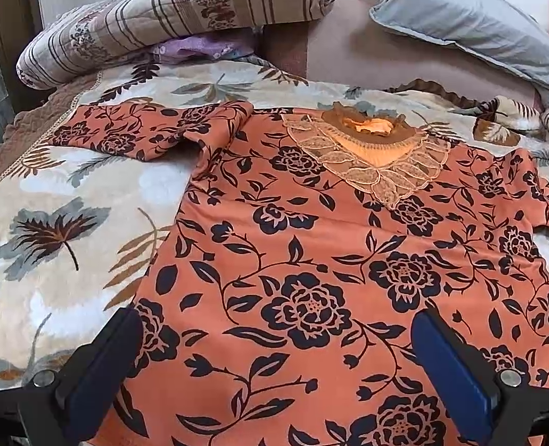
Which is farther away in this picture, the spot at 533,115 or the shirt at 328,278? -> The spot at 533,115.
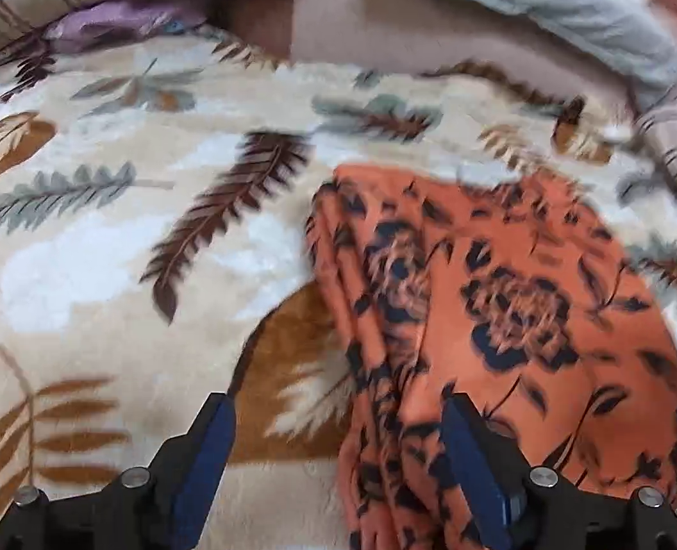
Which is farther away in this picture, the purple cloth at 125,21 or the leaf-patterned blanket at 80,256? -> The purple cloth.
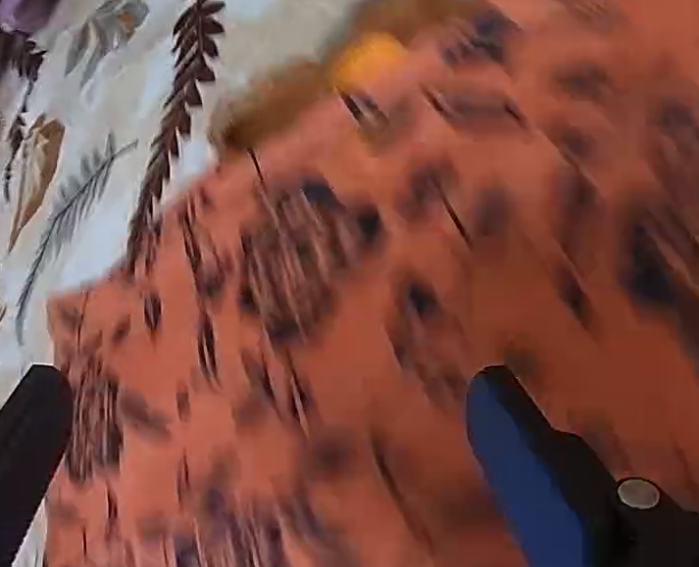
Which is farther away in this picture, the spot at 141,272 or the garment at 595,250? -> The spot at 141,272.
